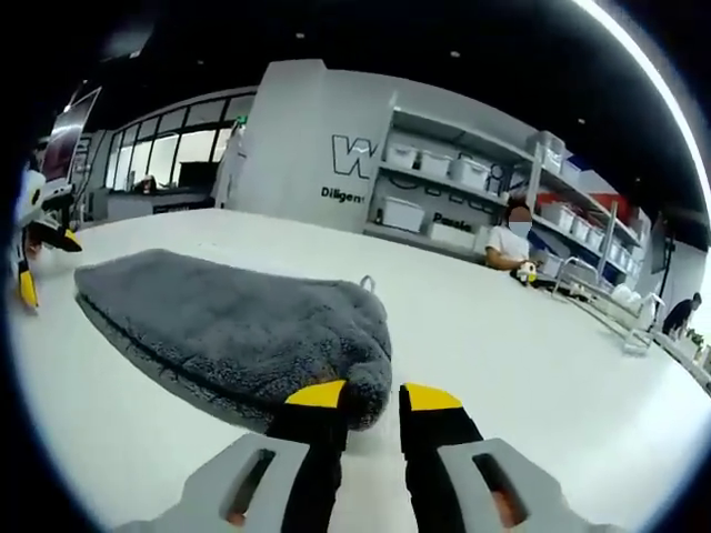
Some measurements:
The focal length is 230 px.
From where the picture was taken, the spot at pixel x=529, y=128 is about 209.5 cm away.
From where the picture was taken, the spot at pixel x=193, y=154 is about 272.2 cm away.
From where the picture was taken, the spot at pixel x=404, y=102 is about 214.8 cm away.
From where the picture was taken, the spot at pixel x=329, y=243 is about 65.1 cm away.
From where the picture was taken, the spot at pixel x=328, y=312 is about 16.9 cm away.
